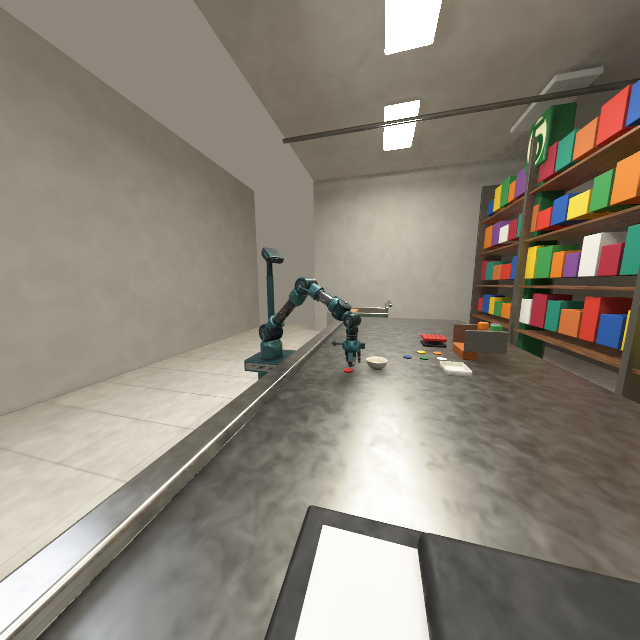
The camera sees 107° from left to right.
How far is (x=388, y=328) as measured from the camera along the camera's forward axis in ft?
8.122

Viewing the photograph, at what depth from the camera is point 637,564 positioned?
393 millimetres

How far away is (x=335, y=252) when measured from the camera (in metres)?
6.212

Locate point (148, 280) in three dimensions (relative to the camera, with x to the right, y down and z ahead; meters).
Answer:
(-2.798, -0.644, 3.844)

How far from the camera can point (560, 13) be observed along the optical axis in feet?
7.645

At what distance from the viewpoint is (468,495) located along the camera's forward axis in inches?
20.54

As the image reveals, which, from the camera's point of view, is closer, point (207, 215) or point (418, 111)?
point (418, 111)

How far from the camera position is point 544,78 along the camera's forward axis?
306.9cm

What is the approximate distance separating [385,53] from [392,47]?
0.304 ft

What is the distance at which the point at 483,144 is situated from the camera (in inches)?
178.03

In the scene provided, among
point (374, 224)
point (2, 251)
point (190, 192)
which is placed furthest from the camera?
point (374, 224)

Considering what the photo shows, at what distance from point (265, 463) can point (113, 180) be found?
449.2 cm

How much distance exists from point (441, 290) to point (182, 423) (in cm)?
574.1

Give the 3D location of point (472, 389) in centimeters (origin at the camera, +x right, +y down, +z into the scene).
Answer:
(67.5, 30.8, 104.3)

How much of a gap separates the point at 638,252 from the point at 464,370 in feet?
7.043

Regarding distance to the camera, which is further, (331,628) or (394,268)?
(394,268)

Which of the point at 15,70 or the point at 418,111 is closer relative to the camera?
the point at 15,70

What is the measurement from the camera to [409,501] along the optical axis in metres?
0.508

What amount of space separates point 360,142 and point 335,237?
6.944 feet

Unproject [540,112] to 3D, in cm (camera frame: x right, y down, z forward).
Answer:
(332.6, -313.0, 355.5)

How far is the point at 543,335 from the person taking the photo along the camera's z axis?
3119 millimetres

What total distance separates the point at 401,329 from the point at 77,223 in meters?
4.095

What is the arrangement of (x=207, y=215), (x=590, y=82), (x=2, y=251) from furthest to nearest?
(x=207, y=215), (x=590, y=82), (x=2, y=251)
